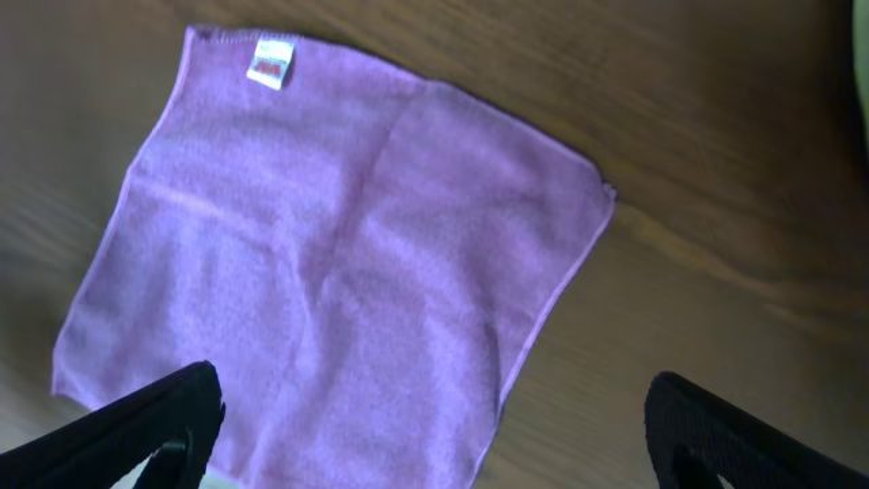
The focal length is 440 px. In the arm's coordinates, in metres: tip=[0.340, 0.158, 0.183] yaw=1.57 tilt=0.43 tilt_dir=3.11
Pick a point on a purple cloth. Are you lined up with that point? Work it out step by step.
Purple cloth: pixel (357, 224)
Where the gripper would land: (427, 298)
Gap right in the picture ≈ -0.045 m
Gap up in the picture ≈ 0.047 m
Picture right, in the arm's axes = (cos(yaw), sin(yaw)) = (cos(1.57), sin(1.57)) = (0.001, 1.000)
Picture up, in the arm's axes = (-sin(yaw), cos(yaw)) = (-1.000, 0.001)
Move = gap right × picture right + gap up × picture up = -0.045 × (0.001, 1.000) + 0.047 × (-1.000, 0.001) = (-0.047, -0.045) m
Target = tip + move = (0.340, 0.158) + (-0.047, -0.045) = (0.293, 0.113) m
Distance to move = √((-0.047)² + (-0.045)²) = 0.065 m
Lined up (within 0.02 m)? 0.065 ≥ 0.02, so no
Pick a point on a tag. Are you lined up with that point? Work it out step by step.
Tag: pixel (273, 55)
Where the gripper would land: (427, 298)
Gap right in the picture ≈ -0.098 m
Gap up in the picture ≈ 0.151 m
Picture right, in the arm's axes = (cos(yaw), sin(yaw)) = (cos(1.57), sin(1.57)) = (0.001, 1.000)
Picture up, in the arm's axes = (-sin(yaw), cos(yaw)) = (-1.000, 0.001)
Move = gap right × picture right + gap up × picture up = -0.098 × (0.001, 1.000) + 0.151 × (-1.000, 0.001) = (-0.151, -0.098) m
Target = tip + move = (0.340, 0.158) + (-0.151, -0.098) = (0.189, 0.060) m
Distance to move = √((-0.151)² + (-0.098)²) = 0.180 m
Lined up (within 0.02 m)? 0.180 ≥ 0.02, so no
